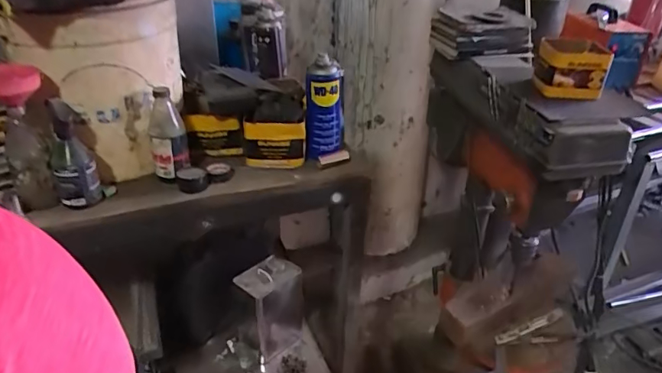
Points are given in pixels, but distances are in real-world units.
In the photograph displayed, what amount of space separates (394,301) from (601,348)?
83.1 centimetres

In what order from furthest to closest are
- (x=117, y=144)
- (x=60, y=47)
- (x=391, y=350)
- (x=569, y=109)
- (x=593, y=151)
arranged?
(x=391, y=350) → (x=569, y=109) → (x=593, y=151) → (x=117, y=144) → (x=60, y=47)

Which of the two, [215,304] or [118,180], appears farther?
[215,304]

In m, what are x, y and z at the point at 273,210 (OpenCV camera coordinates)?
(-0.105, 0.044, 0.913)

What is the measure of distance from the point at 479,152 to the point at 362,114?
0.67 m

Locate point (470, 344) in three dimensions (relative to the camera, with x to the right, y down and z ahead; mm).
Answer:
(348, 394, 1247)

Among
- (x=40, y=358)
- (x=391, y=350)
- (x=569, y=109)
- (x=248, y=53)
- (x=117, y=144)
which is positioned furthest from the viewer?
(x=391, y=350)

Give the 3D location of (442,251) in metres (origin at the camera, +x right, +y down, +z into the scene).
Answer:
(0.517, 0.302, 2.309)

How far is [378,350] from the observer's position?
1865mm

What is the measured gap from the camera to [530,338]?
1.26 m

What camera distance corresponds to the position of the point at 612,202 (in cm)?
212.6

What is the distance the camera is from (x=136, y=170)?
89.3cm

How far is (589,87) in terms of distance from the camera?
3.277 feet

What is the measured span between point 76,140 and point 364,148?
52.33 inches

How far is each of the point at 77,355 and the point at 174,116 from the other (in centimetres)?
70.3

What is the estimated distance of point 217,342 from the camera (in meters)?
1.39

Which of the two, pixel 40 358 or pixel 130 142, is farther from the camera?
pixel 130 142

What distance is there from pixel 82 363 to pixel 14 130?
2.296ft

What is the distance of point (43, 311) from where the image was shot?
20.4 cm

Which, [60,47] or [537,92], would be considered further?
[537,92]

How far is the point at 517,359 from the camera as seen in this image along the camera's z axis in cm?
120.1

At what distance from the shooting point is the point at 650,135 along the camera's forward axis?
1516mm

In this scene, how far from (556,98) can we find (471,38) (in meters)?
0.26
